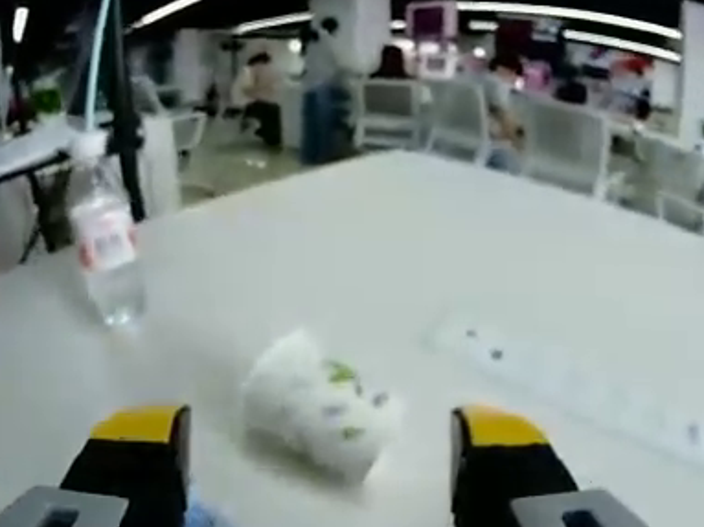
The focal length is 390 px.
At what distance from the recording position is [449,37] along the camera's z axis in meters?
2.812

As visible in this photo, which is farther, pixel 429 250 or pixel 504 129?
pixel 504 129

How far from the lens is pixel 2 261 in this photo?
1.236 m

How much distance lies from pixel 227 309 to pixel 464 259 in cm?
27.5

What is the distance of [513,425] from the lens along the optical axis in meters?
0.101

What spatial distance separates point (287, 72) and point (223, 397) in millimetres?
4619

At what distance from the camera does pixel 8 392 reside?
0.217 m

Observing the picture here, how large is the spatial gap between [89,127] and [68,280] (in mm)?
202

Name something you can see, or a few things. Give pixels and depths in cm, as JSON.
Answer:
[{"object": "cup", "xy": [317, 406], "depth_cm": 19.0}]

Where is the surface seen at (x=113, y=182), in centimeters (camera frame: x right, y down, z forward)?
(-19.6, -6.5, 27.4)

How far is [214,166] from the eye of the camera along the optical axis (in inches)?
144.58

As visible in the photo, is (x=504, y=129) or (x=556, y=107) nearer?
(x=556, y=107)

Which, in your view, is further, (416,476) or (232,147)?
(232,147)

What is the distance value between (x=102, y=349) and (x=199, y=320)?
0.315 feet

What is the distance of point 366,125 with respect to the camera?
9.413 feet

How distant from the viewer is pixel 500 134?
85.35 inches

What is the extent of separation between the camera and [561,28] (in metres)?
2.370

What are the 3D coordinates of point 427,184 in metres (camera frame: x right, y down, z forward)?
(0.144, -0.148, 0.719)
